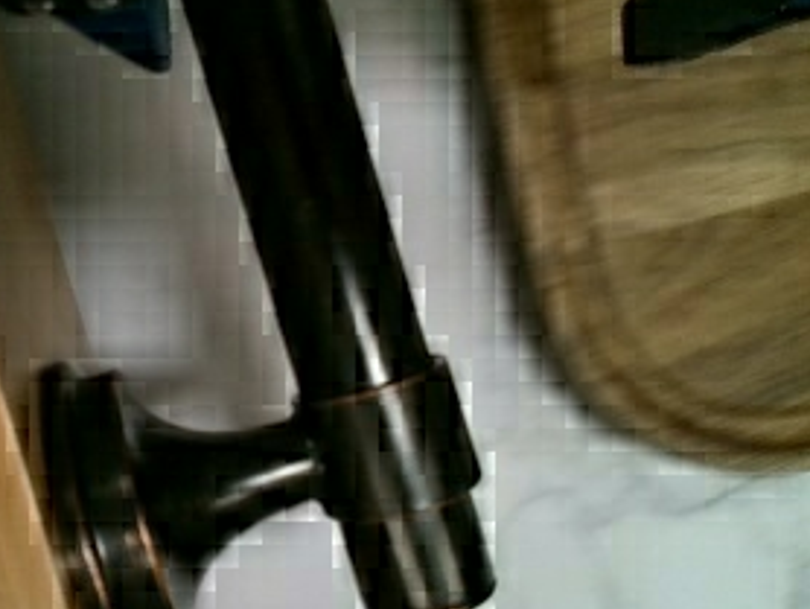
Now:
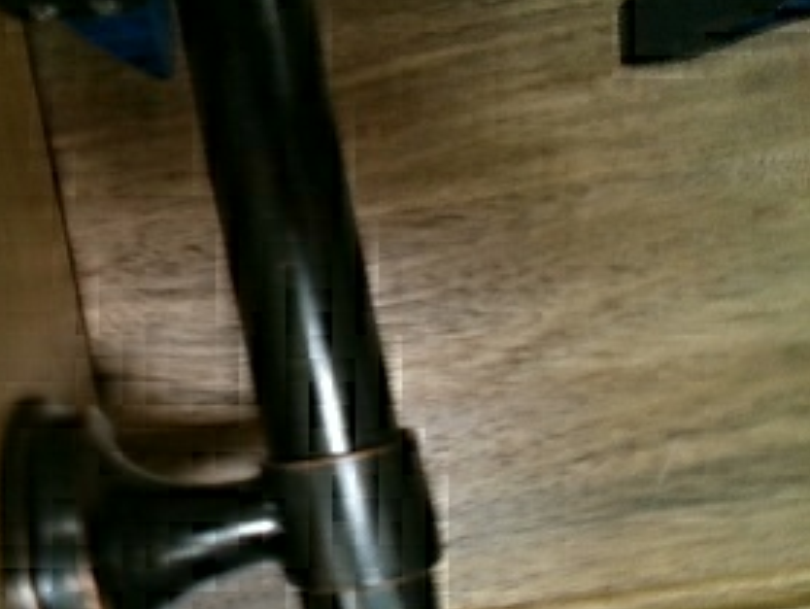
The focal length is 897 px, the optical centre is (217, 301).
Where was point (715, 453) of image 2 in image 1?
out of view
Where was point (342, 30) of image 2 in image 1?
out of view
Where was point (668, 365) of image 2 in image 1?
out of view
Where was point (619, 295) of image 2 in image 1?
out of view
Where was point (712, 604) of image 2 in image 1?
out of view
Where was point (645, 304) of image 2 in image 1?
out of view
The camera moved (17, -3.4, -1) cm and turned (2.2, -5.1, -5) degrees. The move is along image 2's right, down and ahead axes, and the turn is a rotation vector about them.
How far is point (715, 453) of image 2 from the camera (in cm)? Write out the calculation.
Same point in image 1: out of view, so can't triangulate
Estimated depth ≈ 20.0 cm
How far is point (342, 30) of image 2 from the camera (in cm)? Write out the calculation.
Same point in image 1: out of view, so can't triangulate
Estimated depth ≈ 20.5 cm
